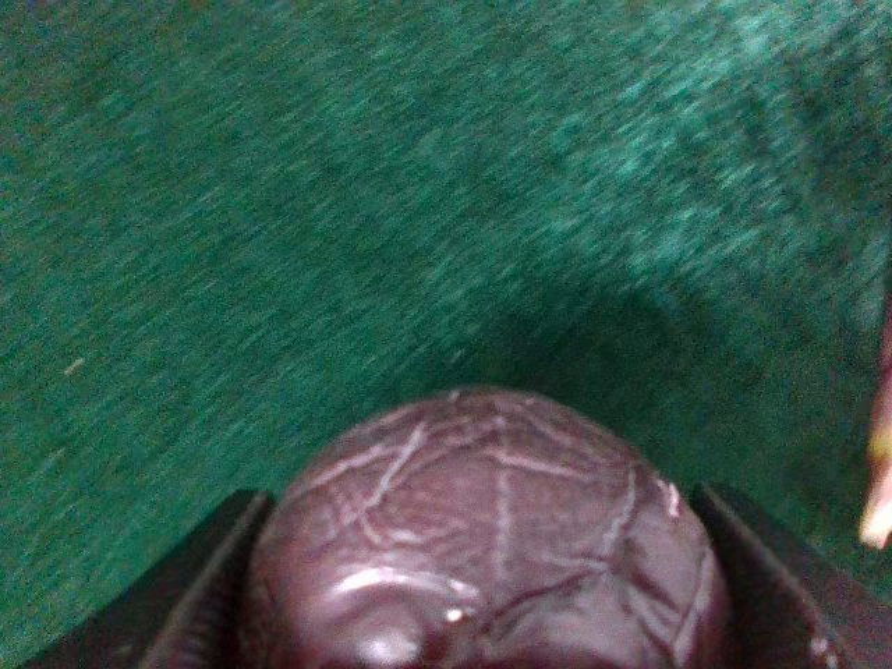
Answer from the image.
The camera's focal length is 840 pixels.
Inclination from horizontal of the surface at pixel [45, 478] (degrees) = 0
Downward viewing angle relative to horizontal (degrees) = 83
